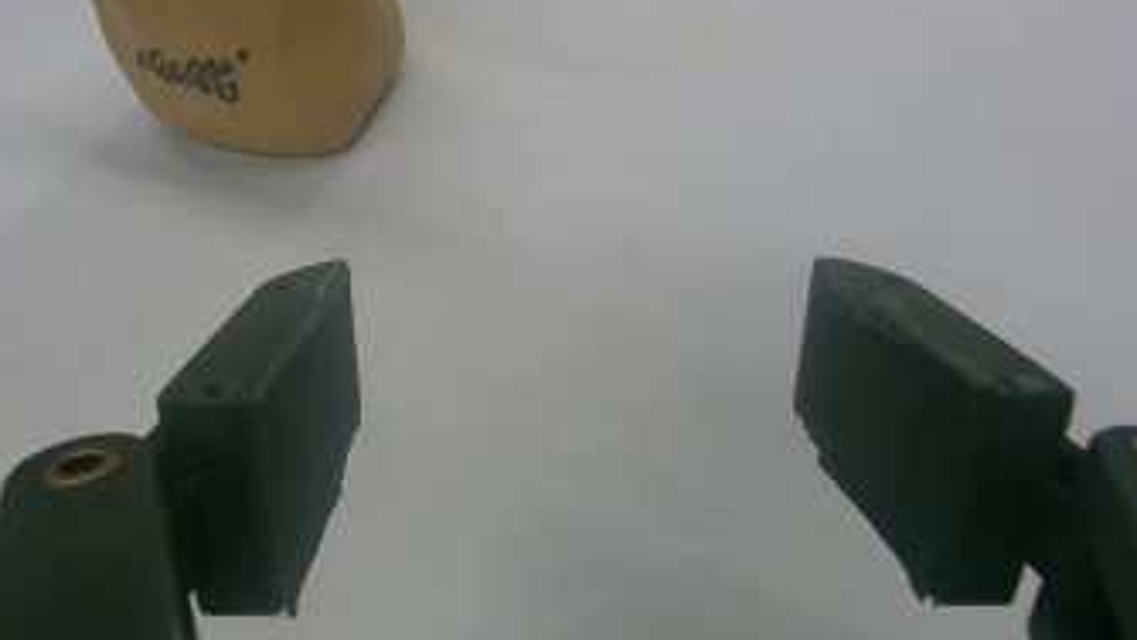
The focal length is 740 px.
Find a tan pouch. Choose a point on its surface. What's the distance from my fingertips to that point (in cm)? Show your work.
Where the fingertips would meet: pixel (585, 359), depth ≈ 11.2 cm
Tan pouch: pixel (243, 1), depth ≈ 18.1 cm
Ahead = object depth − fingertip depth = 18.1 − 11.2 = 6.9 cm
Right of the fingertips ≈ -7.8 cm
Down from the fingertips ≈ -8.4 cm
Distance = √(ahead² + right² + down²) = √(6.9² + (-7.8)² + (-8.4)²) = 13.4 cm
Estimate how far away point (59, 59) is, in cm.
26.6
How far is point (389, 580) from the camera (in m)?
0.149
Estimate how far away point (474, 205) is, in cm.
20.9
